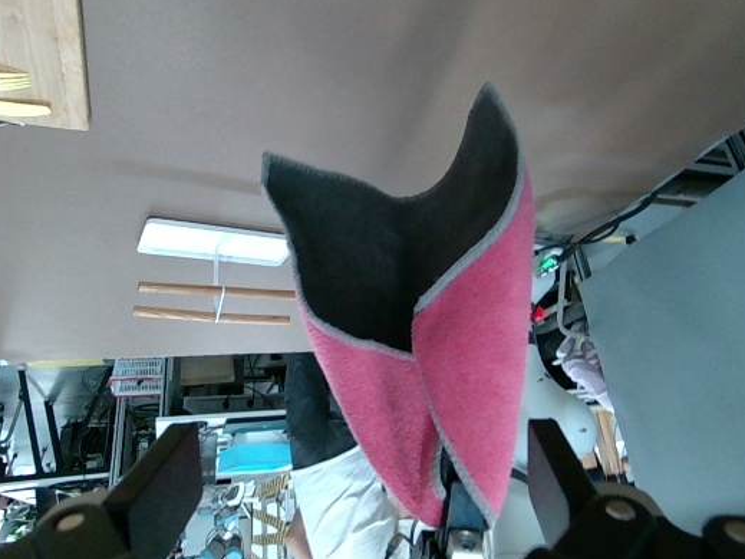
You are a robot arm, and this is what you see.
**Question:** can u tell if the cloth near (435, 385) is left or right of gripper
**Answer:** Right

